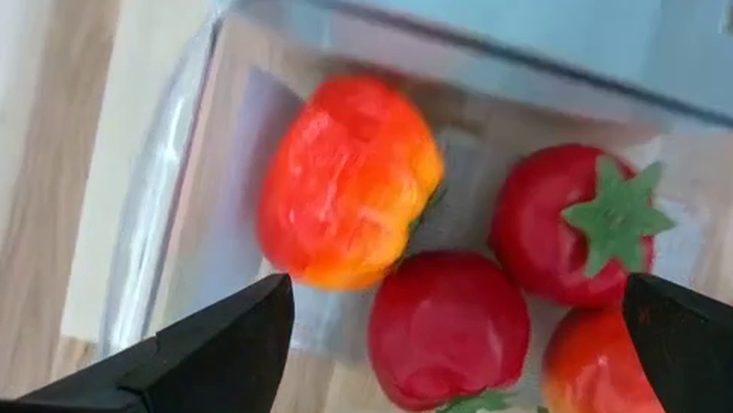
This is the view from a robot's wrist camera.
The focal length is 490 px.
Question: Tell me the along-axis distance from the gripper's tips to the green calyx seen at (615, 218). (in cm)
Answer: 6.5cm.

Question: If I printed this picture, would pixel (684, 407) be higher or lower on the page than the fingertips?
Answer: Lower.

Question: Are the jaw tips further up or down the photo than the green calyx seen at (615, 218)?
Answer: Down.

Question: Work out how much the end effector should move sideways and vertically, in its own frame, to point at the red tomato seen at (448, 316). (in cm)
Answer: 0.2cm right / 3.8cm down.

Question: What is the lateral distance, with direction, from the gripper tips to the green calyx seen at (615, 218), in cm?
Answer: 6.0cm right.

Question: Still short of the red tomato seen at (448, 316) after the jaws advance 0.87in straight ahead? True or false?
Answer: True.

